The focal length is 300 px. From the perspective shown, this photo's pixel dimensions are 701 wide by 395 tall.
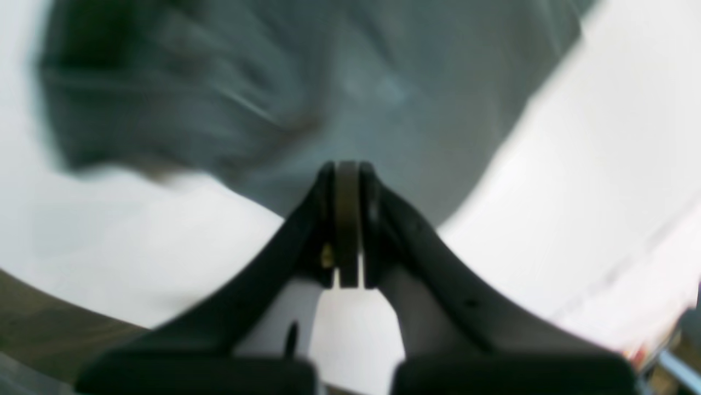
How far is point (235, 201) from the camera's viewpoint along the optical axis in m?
0.170

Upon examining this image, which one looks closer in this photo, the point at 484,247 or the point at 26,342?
the point at 26,342

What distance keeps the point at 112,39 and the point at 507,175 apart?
26.9 centimetres

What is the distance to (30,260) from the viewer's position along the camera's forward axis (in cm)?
14.7

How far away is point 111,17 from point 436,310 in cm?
15.1

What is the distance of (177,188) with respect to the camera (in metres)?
0.155

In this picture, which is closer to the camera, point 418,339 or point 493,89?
point 418,339

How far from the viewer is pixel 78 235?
150mm

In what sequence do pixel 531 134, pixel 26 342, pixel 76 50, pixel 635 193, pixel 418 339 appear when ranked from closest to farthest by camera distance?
pixel 418 339 < pixel 76 50 < pixel 26 342 < pixel 531 134 < pixel 635 193

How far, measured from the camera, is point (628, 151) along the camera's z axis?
0.299 m

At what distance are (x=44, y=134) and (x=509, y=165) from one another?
0.287m

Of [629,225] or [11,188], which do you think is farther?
[629,225]

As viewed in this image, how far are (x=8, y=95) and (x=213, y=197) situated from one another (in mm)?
86

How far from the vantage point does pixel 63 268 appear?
6.11 inches

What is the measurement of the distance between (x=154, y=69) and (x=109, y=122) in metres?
0.032

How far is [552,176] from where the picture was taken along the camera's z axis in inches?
11.07

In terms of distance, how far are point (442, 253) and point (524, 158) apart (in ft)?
0.725

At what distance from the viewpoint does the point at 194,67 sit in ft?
0.404

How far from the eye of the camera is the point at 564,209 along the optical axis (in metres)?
0.322

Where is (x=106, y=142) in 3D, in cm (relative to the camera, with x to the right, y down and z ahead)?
(-10.9, -2.4, 13.3)

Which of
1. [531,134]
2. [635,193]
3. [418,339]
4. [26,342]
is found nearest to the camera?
[418,339]

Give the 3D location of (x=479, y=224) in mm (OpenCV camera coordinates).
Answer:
(118, 24, 278)

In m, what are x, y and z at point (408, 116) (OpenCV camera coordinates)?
(0.035, -0.051, 0.186)
